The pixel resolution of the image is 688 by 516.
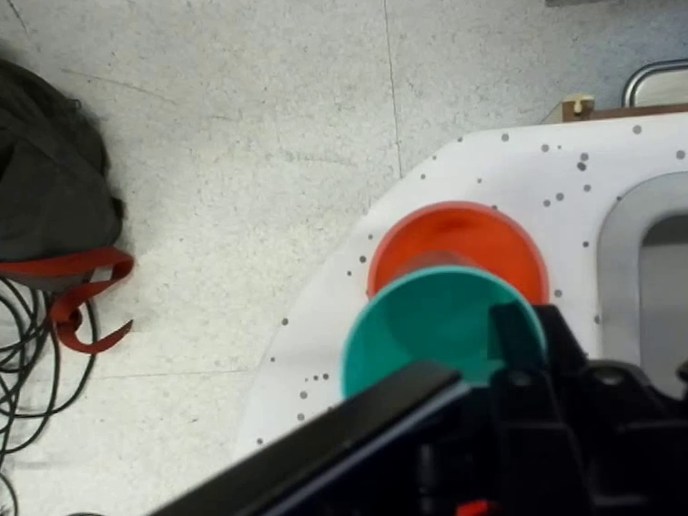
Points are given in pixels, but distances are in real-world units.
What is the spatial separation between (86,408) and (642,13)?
2.887ft

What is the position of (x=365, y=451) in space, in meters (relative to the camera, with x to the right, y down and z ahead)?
(0.003, 0.029, 0.099)

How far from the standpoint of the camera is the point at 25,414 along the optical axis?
3.283ft

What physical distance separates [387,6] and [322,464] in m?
0.772

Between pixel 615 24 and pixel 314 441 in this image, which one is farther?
pixel 615 24

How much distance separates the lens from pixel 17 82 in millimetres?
759

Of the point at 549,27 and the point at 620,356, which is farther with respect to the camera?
the point at 549,27

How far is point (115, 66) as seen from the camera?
891 mm

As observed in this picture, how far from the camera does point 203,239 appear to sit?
0.898 metres

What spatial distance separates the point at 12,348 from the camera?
3.228ft

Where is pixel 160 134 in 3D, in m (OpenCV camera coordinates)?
(-0.231, -0.157, 0.890)

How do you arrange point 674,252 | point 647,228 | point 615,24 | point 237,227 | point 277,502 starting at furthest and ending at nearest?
1. point 237,227
2. point 615,24
3. point 674,252
4. point 647,228
5. point 277,502

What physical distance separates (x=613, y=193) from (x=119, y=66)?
2.583 ft

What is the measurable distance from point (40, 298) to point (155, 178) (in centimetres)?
24.2

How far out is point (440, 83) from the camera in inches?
31.06

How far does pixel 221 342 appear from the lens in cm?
91.3

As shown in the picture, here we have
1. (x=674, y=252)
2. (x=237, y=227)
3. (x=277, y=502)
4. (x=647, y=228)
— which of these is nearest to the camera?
(x=277, y=502)

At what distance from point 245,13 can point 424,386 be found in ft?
2.634

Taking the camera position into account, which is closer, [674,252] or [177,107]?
[674,252]

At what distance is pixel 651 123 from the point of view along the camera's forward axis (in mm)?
228

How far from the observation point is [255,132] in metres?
0.858

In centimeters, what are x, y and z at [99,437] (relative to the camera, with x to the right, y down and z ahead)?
(-33.9, 25.3, 97.7)

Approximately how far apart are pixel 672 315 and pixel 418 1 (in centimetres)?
59.1
